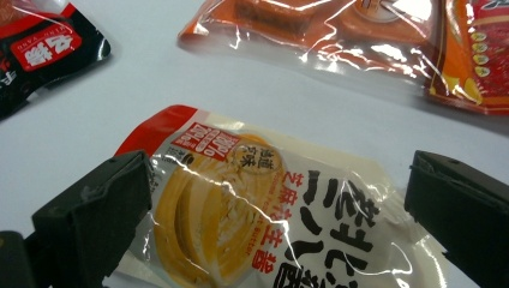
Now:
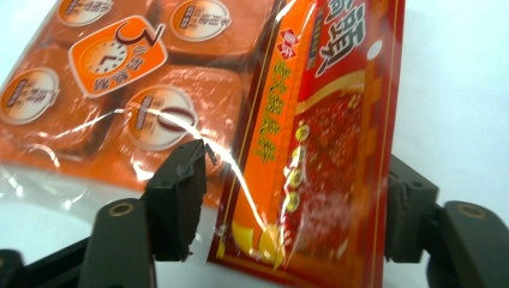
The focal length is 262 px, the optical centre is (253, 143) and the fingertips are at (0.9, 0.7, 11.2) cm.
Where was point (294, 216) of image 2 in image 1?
[486, 79]
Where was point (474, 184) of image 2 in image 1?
out of view
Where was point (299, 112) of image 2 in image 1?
[471, 24]
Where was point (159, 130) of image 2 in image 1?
[381, 10]
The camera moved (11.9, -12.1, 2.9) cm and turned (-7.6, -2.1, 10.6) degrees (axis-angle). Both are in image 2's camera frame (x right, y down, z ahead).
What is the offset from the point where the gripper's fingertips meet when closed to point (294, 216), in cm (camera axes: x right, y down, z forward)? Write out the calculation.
Same point in image 1: (486, 79)
Lens distortion: small
Corrected for the turn = (486, 79) rotated by (7.6, 2.1, -10.6) degrees = (497, -10)
Parallax in y = -10 − 216 = -226 px
Pixels from centre = -10 − 143 = -153 px
Depth = (focal length × move down − pixels from centre × move ahead) ÷ parallax = (262 × (-12.1) − (-153) × 2.9) ÷ (-226) = (-3170.2 − (-443.7)) ÷ (-226) = -2726.5 ÷ (-226) = 12.1 cm
Right of the camera = (x − centre x) × depth ÷ focal length = (294 − 253) × 12.1 ÷ 262 = 1.9 cm
Down from the camera = (y − centre y) × depth ÷ focal length = (216 − 143) × 12.1 ÷ 262 = 3.4 cm
From the fingertips = (right, down, depth) − fingertips = (1.9, 3.4, 12.1) − (0.9, 0.7, 11.2) = (1.0, 2.7, 0.9) cm
Between the fingers? no
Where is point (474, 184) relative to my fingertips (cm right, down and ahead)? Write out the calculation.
Same point in image 1: out of view, so can't triangulate
Depth by eye ≈ 12.5 cm
Right of the camera ≈ 10.7 cm
Down from the camera ≈ 2.0 cm
From the fingertips = (right, down, depth) − fingertips = (10.7, 2.0, 12.5) − (0.9, 0.7, 11.2) = (9.8, 1.3, 1.3) cm
Between the fingers? no
